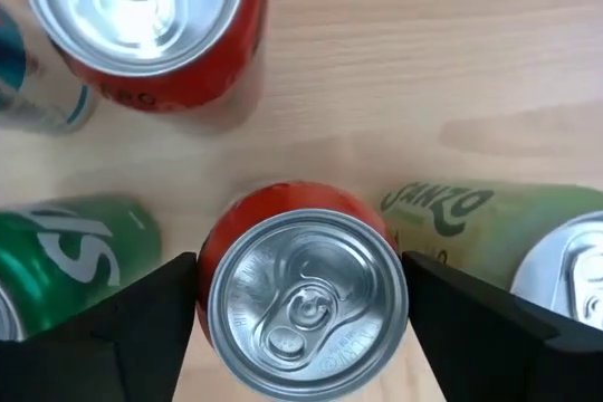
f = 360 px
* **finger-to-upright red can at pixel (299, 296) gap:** 1.8cm
